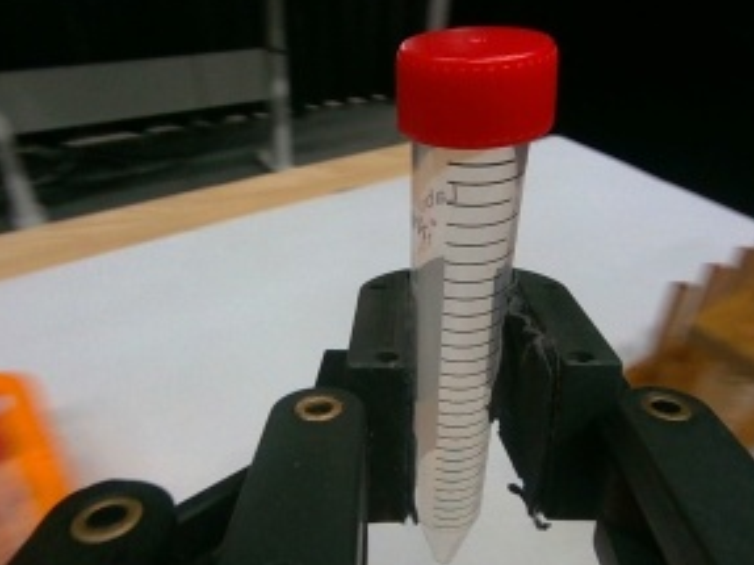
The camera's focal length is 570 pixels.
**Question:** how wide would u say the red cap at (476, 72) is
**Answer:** 17 mm

